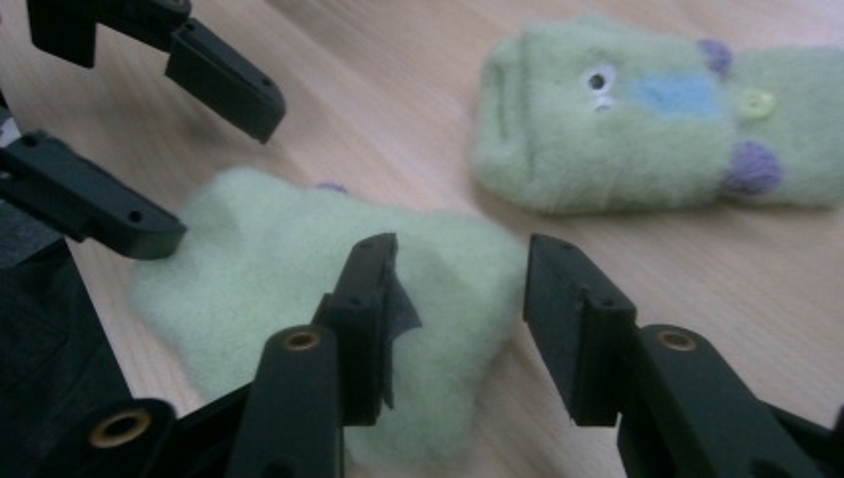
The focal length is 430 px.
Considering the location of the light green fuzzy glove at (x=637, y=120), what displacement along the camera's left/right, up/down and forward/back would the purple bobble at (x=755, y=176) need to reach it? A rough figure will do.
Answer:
Left by 30 mm, up by 16 mm and forward by 5 mm.
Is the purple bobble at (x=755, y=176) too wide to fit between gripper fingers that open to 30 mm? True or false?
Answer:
False.
